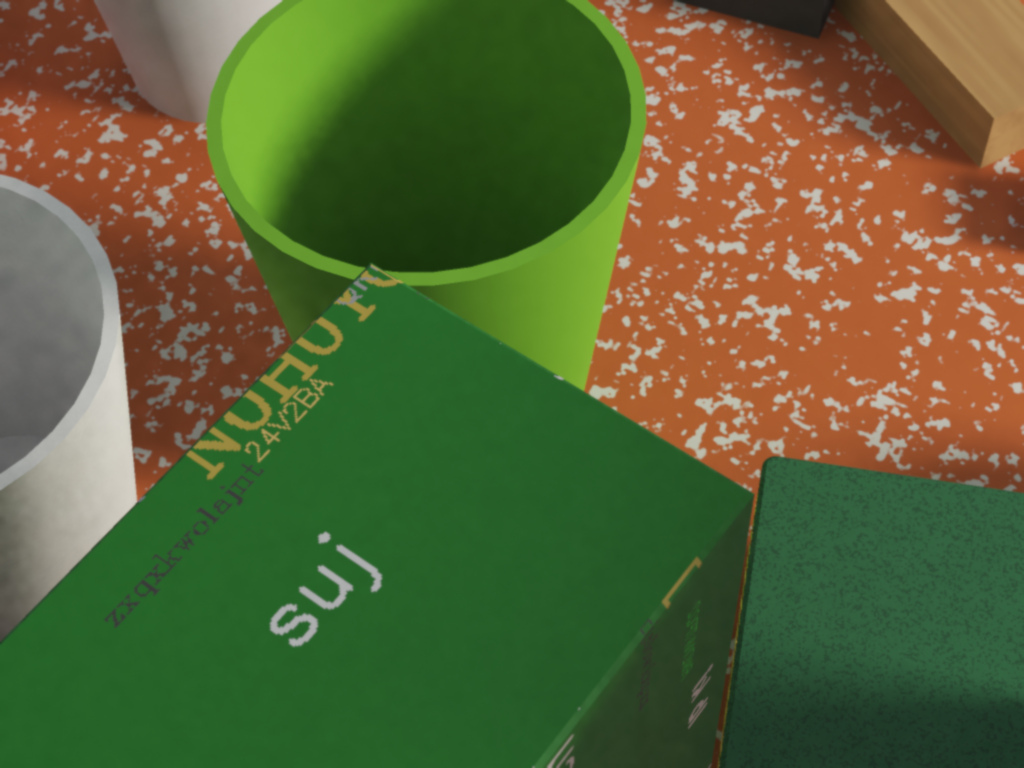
In this image, the depth of the spot at [762, 715] is roughly 35.4 cm.
The distance from the camera to the cup @ [436, 159] exceeds that to the spot at [974, 648] by 6.2 cm.
The estimated depth of the spot at [972, 567] from the camera is 37.0 cm.
From the lens, the spot at [202, 61] is about 47.2 cm away.
The estimated depth of the spot at [580, 269] from the camera is 35.4 cm.
In this image, the depth of the spot at [295, 582] is roughly 24.0 cm.
The depth of the spot at [321, 746] is 22.7 cm.
